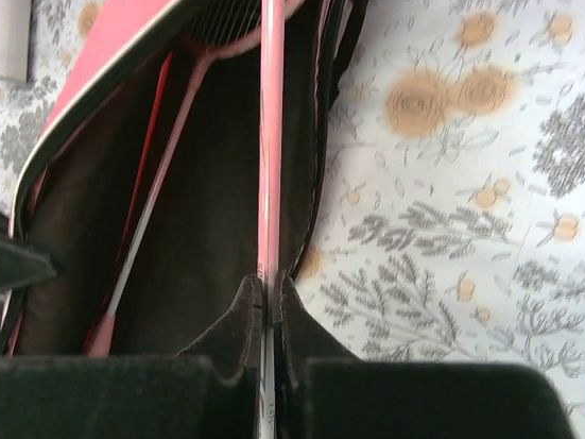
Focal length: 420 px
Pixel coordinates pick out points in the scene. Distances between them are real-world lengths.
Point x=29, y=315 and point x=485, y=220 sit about 30 cm from each other.
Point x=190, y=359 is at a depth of 4 cm.
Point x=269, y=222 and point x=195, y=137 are 19 cm apart.
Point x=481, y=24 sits 27 cm from the camera.
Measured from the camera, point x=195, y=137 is 31 cm away.
